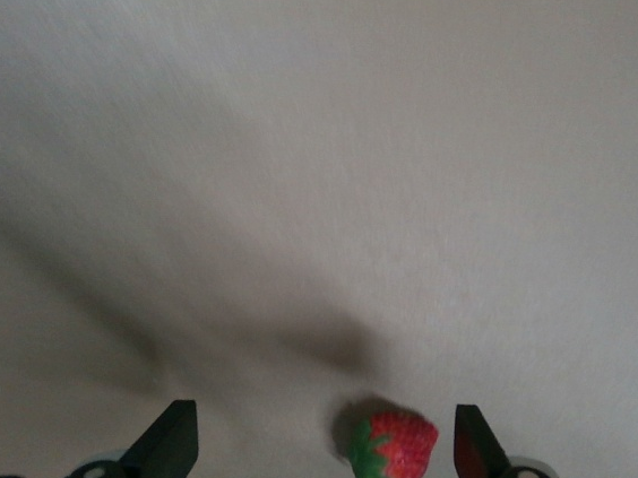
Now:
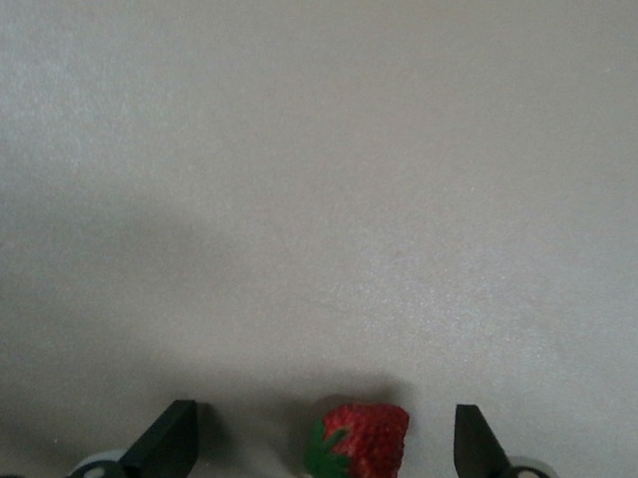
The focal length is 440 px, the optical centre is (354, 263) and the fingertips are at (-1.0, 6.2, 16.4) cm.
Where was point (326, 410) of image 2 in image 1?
[372, 411]
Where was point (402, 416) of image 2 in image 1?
[436, 434]
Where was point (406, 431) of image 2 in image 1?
[437, 447]
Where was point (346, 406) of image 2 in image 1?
[390, 414]
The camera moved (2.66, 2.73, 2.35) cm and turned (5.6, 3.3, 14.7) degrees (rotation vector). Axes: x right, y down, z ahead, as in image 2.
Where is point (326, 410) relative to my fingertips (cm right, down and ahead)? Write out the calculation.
Same point in image 1: (372, 411)
Lens distortion: small
Corrected for the turn = (372, 411) rotated by (-5.6, -3.3, -14.7) degrees = (391, 453)
Parallax in x = 391 − 326 = 65 px
Pixels from centre = 391 − 354 = 37 px
Depth = (focal length × move right − pixels from centre × move ahead) / parallax = (440 × 2.66 − 37 × 2.35) / 65 = (1170.4 − 86.95) / 65 = 1083.45 / 65 = 16.7 cm
Right of the camera = (x − centre x) × depth / focal length = (326 − 354) × 16.7 / 440 = -1.1 cm
Down from the camera = (y − centre y) × depth / focal length = (410 − 263) × 16.7 / 440 = 5.6 cm
Offset = (right, down, depth) − fingertips = (-1.1, 5.6, 16.7) − (-1.0, 6.2, 16.4) = (-0.1, -0.6, 0.3) cm
Between the fingers? yes
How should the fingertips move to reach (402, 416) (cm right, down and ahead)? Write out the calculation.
Same point in image 1: (436, 434)
Lens distortion: small
Corrected for the turn = (436, 434) rotated by (-5.6, -3.3, -14.7) degrees = (460, 458)
Parallax in x = 460 − 402 = 58 px
Pixels from centre = 460 − 354 = 106 px
Depth = (focal length × move right − pixels from centre × move ahead) / parallax = (440 × 2.66 − 106 × 2.35) / 58 = (1170.4 − 249.1) / 58 = 921.3 / 58 = 15.9 cm
Right of the camera = (x − centre x) × depth / focal length = (402 − 354) × 15.9 / 440 = 1.7 cm
Down from the camera = (y − centre y) × depth / focal length = (416 − 263) × 15.9 / 440 = 5.5 cm
Offset = (right, down, depth) − fingertips = (1.7, 5.5, 15.9) − (-1.0, 6.2, 16.4) = (2.7, -0.7, -0.5) cm
Between the fingers? maybe
